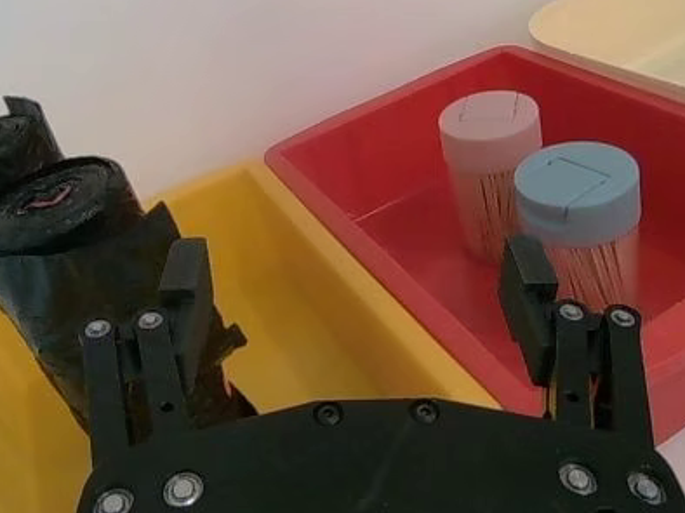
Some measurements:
depth check: the blue-lidded jar at x=578, y=226 vs the pink-lidded jar at x=487, y=178, which is farther
The pink-lidded jar
depth check: the surface at x=395, y=458 vs the surface at x=325, y=54, which is farther
The surface at x=325, y=54
depth check: the surface at x=327, y=176 vs the surface at x=668, y=256, which is farther
The surface at x=327, y=176
depth check: the surface at x=273, y=115 vs the surface at x=306, y=327, which is farther
The surface at x=273, y=115
I want to know how far the blue-lidded jar at x=578, y=226 is from the pink-lidded jar at x=487, y=178.
0.076 m
I'm wondering how far the surface at x=306, y=327 is from the surface at x=395, y=458.
0.270 m
